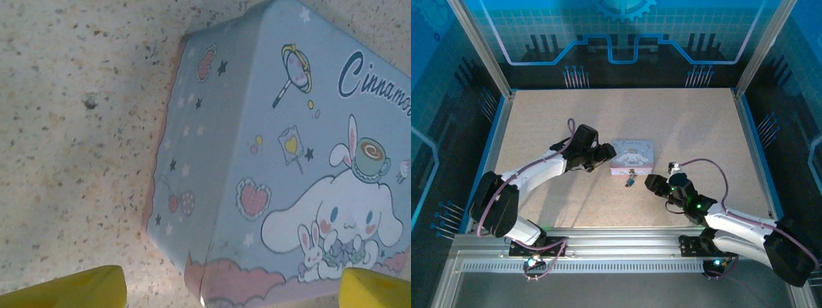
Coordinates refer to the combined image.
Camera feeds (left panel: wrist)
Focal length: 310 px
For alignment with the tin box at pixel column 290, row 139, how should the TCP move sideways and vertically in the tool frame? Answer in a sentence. Depth aside, aligning with the tin box at pixel column 290, row 139 needs a move of 0.9 inches right and 1.0 inches up.
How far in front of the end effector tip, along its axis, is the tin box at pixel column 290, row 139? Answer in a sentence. Projected onto the approach axis, the distance from the fingertips to the tin box at pixel column 290, row 139 comes to 2.0 inches.
